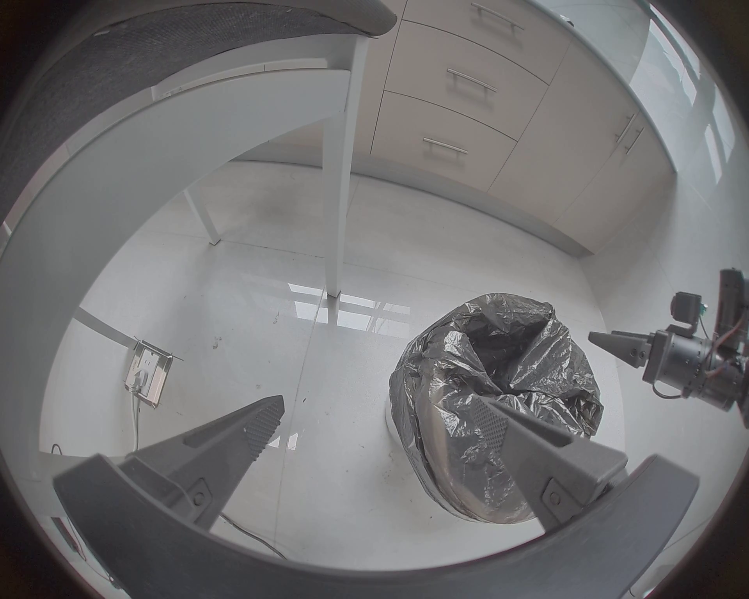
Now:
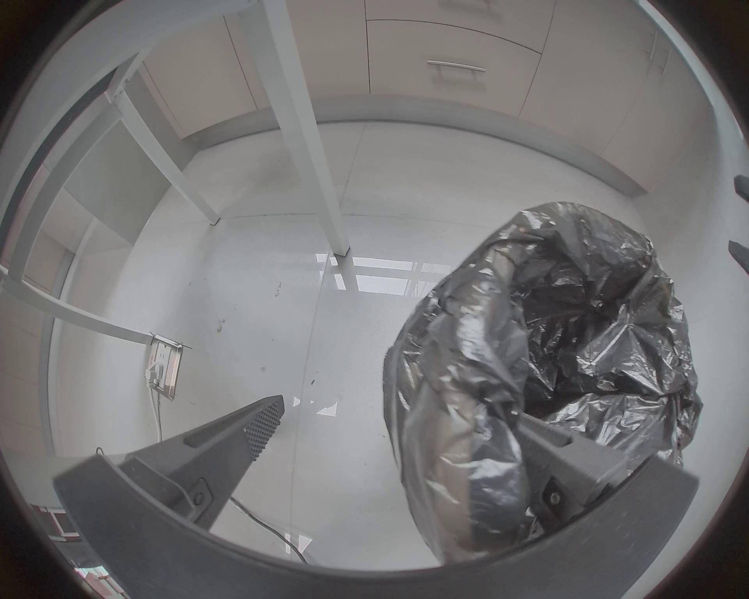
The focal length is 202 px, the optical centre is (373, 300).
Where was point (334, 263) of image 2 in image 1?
[324, 301]
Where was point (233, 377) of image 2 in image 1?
[226, 391]
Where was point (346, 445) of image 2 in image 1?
[331, 455]
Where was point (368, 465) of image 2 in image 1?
[349, 471]
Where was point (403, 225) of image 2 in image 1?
[384, 277]
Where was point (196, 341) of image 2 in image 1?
[188, 354]
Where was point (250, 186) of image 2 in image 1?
[252, 216]
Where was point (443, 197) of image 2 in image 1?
[417, 257]
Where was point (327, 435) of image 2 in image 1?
[315, 445]
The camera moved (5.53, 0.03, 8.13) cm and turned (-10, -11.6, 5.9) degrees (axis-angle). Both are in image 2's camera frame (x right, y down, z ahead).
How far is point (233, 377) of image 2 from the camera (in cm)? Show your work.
Same point in image 1: (226, 391)
Lens distortion: too large to triangulate
Depth ≈ 28.8 cm
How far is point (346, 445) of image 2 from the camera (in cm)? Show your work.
Same point in image 1: (331, 455)
Lens distortion: too large to triangulate
Depth ≈ 25.0 cm
